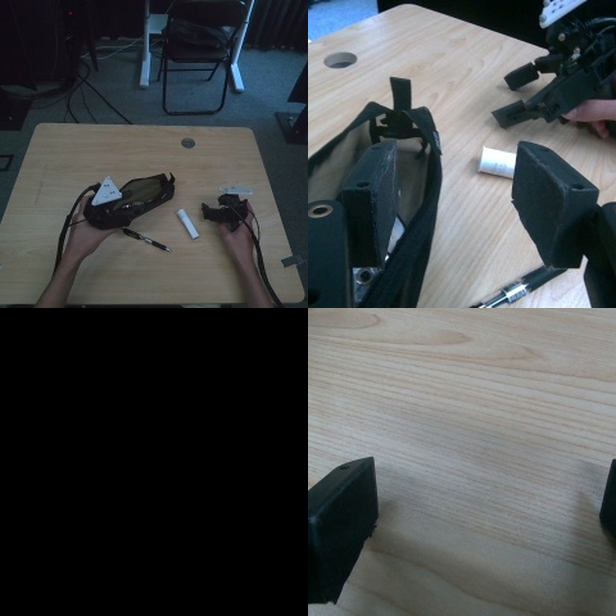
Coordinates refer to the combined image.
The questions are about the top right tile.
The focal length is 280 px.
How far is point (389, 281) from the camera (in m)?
0.141
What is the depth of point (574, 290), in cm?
21.0
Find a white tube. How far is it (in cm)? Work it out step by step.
Location: (497, 159)
Edge pixels: (494, 174), (500, 150)
Size in the image = sqrt((500 - 494)^2 + (174 - 150)^2) = 25 px
True size ≈ 2.4 cm
Depth = focal length * true size / size in the image = 280 * 2.4 / 25 = 26.9 cm
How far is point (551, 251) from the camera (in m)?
0.078
